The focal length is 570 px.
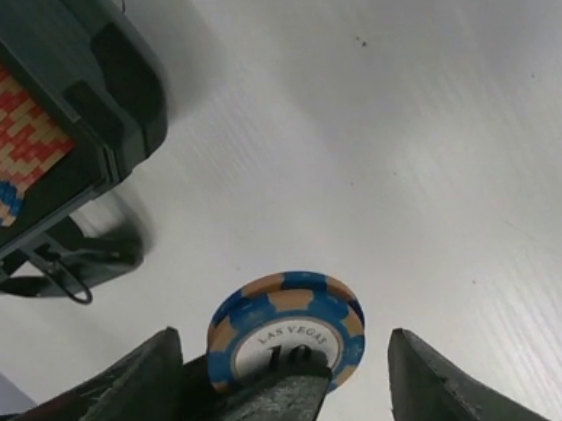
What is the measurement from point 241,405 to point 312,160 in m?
0.132

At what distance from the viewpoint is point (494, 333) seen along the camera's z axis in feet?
0.856

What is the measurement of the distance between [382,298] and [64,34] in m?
0.181

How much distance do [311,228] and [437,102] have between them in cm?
9.3

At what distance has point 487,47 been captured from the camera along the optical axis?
0.184m

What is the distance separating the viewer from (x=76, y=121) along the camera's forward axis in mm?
213

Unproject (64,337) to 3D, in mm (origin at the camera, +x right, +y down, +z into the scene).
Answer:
(-189, 112, 495)

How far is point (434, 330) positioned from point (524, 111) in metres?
0.128

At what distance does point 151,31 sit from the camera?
9.47 inches

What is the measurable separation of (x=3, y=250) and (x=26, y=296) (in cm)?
10.4

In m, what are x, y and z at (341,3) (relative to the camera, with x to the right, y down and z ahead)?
(0.021, -0.069, 0.197)

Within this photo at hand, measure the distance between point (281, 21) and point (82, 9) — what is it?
0.255 feet

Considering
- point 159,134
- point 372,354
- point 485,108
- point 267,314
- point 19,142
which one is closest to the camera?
point 267,314

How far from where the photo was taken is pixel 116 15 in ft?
0.788

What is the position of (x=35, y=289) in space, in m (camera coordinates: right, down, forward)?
(-0.169, 0.055, 0.392)

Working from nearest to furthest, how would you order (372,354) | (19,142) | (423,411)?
(423,411) < (19,142) < (372,354)

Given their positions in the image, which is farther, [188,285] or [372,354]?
[188,285]

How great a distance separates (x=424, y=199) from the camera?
23.1 centimetres

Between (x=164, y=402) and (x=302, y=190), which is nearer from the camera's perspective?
(x=164, y=402)

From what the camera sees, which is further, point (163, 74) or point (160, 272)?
point (160, 272)

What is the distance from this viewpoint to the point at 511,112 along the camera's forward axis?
7.60 inches

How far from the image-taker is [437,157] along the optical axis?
21.7 centimetres

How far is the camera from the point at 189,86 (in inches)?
9.86
